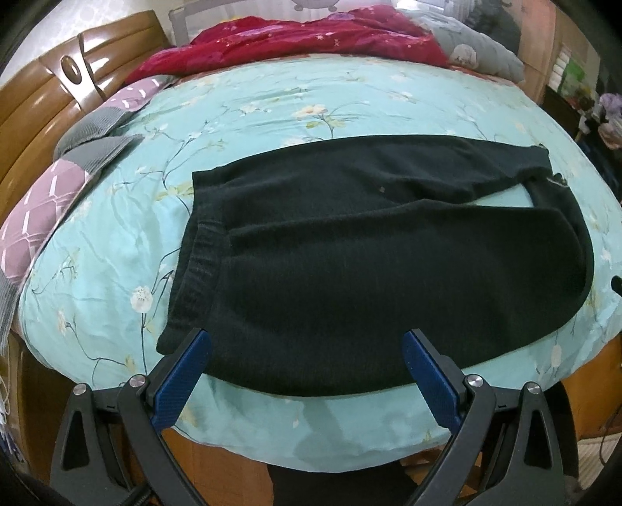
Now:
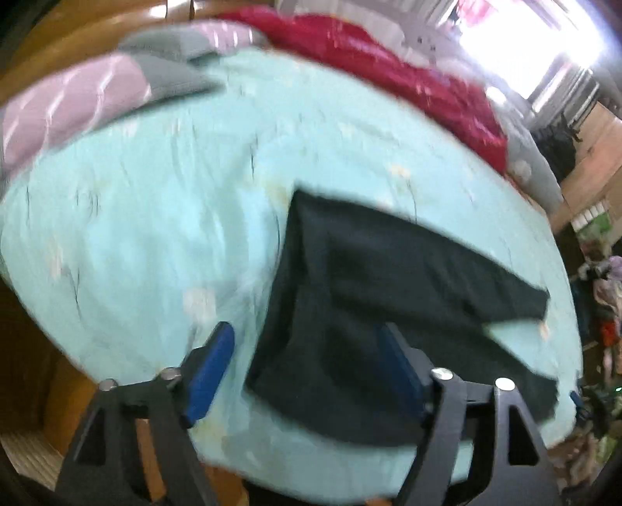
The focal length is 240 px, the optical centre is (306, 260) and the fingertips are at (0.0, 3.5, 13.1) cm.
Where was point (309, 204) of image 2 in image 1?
[206, 182]
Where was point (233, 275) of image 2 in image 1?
[156, 266]
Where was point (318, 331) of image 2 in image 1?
[221, 280]
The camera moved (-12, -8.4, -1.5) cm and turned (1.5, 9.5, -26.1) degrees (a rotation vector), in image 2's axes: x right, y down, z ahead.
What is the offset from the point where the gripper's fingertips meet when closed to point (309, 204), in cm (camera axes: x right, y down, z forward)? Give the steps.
In image 1: (206, 182)
Lens distortion: noticeable, but triangulation still works here
Corrected for the turn = (206, 182) rotated by (-1.5, -9.5, 26.1) degrees = (206, 136)
Parallax in x = 206 - 309 = -103 px
Pixels from centre = 206 - 306 = -100 px
Depth = (focal length * move right - pixels from centre * move ahead) / parallax = (240 * (-12) - (-100) * (-1.5)) / (-103) = (-2880 - 150) / (-103) = -3030 / (-103) = 29.4 cm
Right of the camera: about 0.4 cm
Down from the camera: about -7.1 cm
Offset = (right, down, depth) - fingertips = (0.4, -7.1, 29.4) - (0.0, 3.5, 13.1) = (0.4, -10.6, 16.3) cm
If I closed now, would that point be between the fingertips? no
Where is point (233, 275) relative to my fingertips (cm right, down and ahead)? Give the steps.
In image 1: (156, 266)
Lens distortion: too large to triangulate
Depth by eye: about 21.8 cm
Right of the camera: about -6.9 cm
Down from the camera: about 1.4 cm
Offset = (right, down, depth) - fingertips = (-6.9, 1.4, 21.8) - (0.0, 3.5, 13.1) = (-6.9, -2.1, 8.7) cm
If I closed now, would that point be between the fingertips? no
